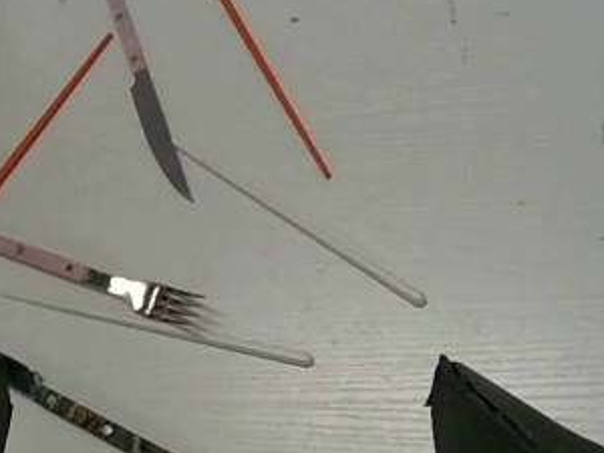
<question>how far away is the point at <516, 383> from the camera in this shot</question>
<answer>The camera is 0.436 m from the point at <516, 383>.</answer>
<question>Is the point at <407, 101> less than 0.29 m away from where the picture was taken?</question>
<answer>No</answer>
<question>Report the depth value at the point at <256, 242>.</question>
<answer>The camera is 0.513 m from the point at <256, 242>.</answer>
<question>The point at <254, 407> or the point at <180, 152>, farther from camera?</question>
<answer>The point at <180, 152> is the farther one.</answer>
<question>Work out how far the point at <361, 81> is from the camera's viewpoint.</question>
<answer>Estimated at 0.546 m.</answer>
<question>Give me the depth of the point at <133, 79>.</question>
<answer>0.596 m.</answer>
